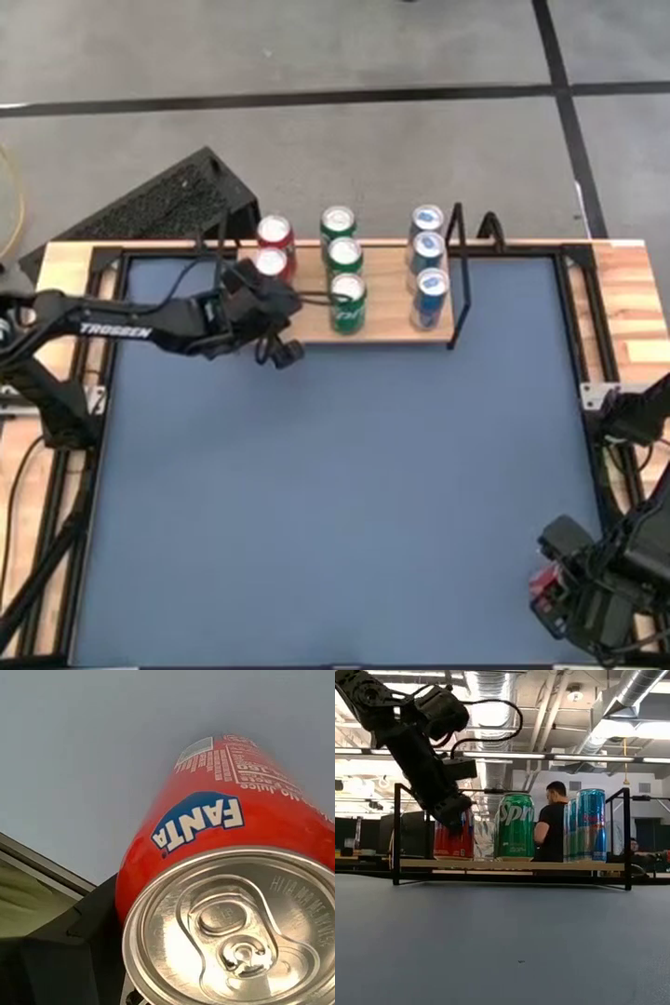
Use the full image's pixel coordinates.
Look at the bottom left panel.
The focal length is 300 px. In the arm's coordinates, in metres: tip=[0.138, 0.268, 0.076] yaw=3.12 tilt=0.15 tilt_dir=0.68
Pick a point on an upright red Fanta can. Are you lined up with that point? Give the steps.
Upright red Fanta can: at (240, 893)
Going straight down, the gripper lands at: (232, 889)
Error right in the image ≈ 0.001 m
Error up in the image ≈ 0.025 m
Image right, in the arm's axes = (cos(yaw), sin(yaw)) = (cos(3.12), sin(3.12)) = (-1.000, 0.022)
Image up, in the arm's axes = (-sin(yaw), cos(yaw)) = (-0.022, -1.000)
Move = error right * image right + error up * image up = 0.001 * (-1.000, 0.022) + 0.025 * (-0.022, -1.000) = (-0.002, -0.025) m
New position = tip + move = (0.138, 0.268) + (-0.002, -0.025) = (0.136, 0.243) m
Distance to move = sqrt((-0.002)^2 + (-0.025)^2) = 0.025 m
Lined up (within 0.02 m)? 0.025 >= 0.02, so no
